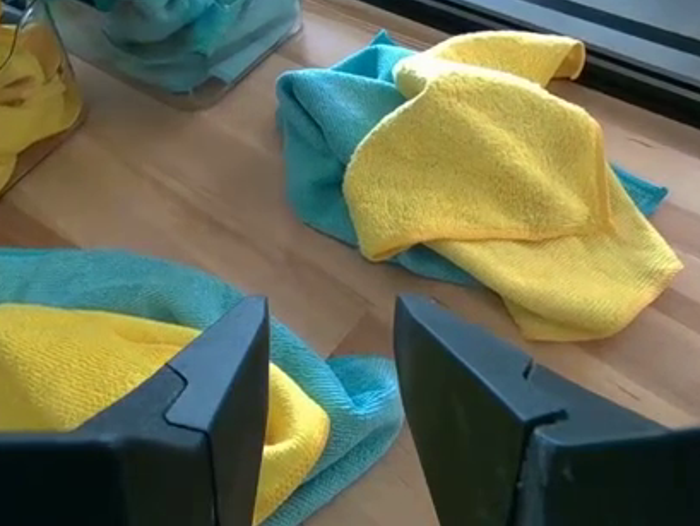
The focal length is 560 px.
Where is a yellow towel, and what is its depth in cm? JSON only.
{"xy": [478, 179], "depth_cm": 29.8}
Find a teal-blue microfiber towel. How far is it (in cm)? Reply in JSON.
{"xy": [106, 280], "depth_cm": 32.0}
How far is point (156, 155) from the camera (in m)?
0.418
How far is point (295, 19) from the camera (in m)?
0.487
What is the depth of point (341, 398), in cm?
25.6
